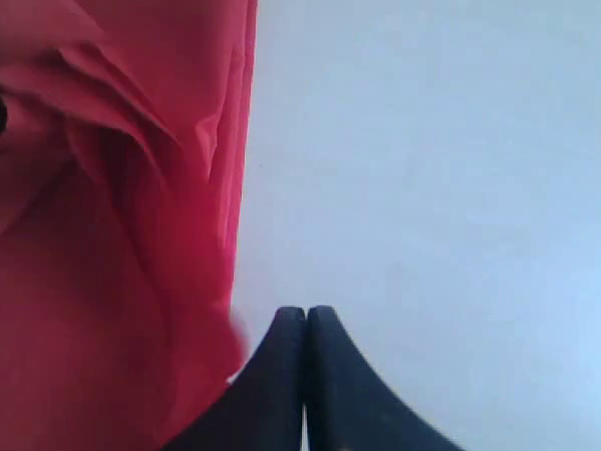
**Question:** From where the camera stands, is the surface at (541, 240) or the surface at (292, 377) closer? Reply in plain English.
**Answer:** The surface at (541, 240) and the surface at (292, 377) differ in depth, and the closer of them is the surface at (292, 377).

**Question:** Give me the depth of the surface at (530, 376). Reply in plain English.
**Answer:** Measured from the camera, the surface at (530, 376) is 293 millimeters away.

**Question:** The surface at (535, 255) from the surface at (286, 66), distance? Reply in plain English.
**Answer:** The actual distance between the surface at (535, 255) and the surface at (286, 66) is close to 187 millimeters.

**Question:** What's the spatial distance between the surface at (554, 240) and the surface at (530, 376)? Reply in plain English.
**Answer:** The segment joining the surface at (554, 240) and the surface at (530, 376) has a length of 82 millimeters.

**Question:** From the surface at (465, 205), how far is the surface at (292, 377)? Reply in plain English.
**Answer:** Straight-line distance, the surface at (465, 205) to the surface at (292, 377): 237 millimeters.

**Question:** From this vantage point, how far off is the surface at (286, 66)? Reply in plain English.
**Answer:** The surface at (286, 66) lies at roughly 288 millimeters from the camera.

